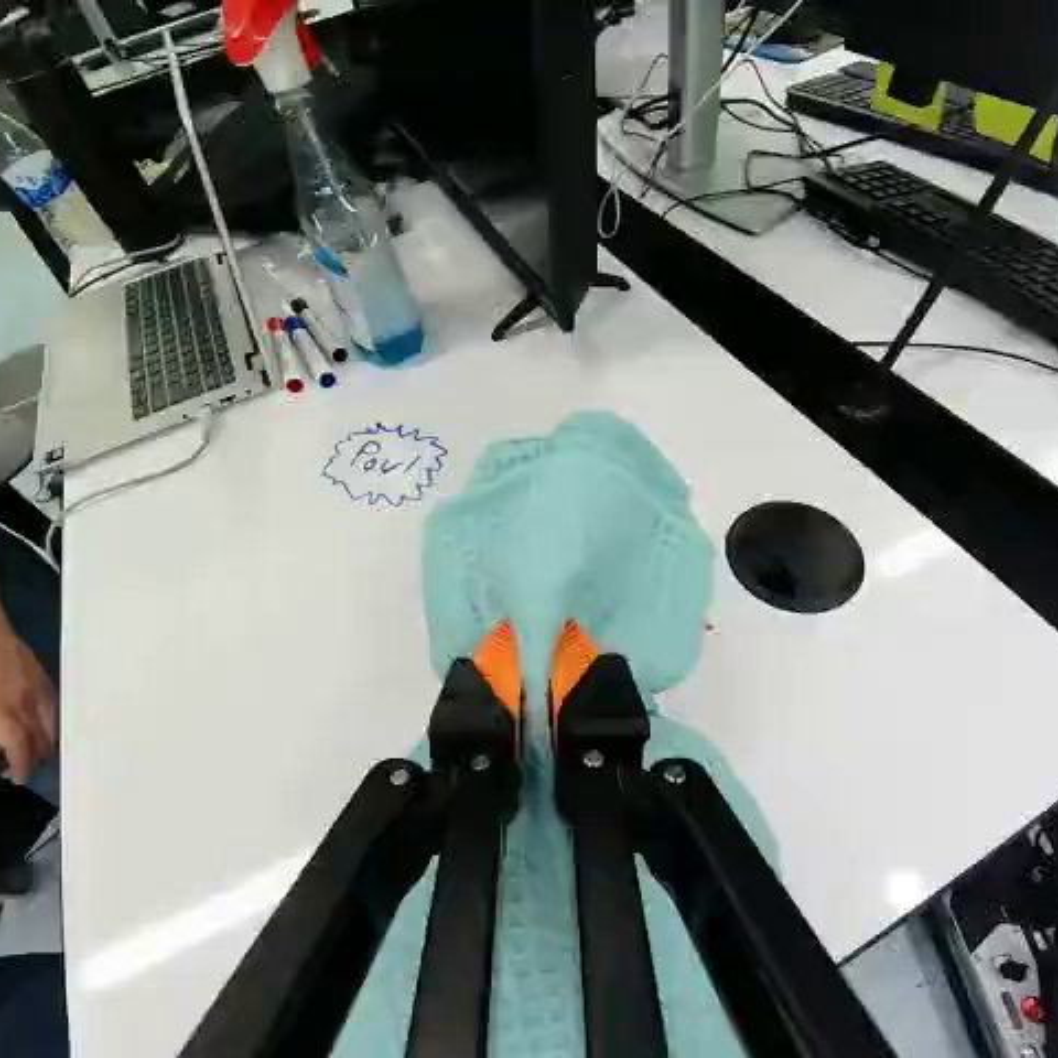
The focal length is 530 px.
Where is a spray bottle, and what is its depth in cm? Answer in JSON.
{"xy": [355, 243], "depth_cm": 43.4}
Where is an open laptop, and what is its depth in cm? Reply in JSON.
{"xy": [168, 340], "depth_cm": 57.2}
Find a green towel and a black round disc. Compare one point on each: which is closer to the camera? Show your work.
Green towel: at (565, 530), depth ≈ 20.2 cm
Black round disc: at (792, 556), depth ≈ 36.3 cm
Compare the depths: 20.2 < 36.3
Closer: green towel
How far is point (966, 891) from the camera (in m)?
0.75
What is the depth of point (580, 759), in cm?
12.9
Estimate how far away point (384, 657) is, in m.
0.36
